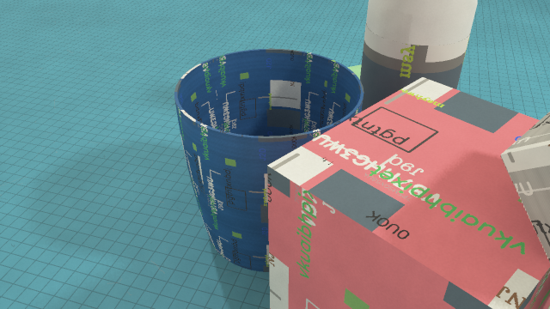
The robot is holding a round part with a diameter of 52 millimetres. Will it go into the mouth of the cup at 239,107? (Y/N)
Y
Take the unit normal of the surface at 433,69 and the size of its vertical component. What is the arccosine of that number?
roughly 90°
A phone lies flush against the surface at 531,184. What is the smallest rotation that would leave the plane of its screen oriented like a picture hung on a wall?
roughly 0°
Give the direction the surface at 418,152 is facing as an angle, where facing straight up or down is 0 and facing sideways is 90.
roughly 0°
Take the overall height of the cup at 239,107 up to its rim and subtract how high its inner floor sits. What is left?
roughly 93 millimetres
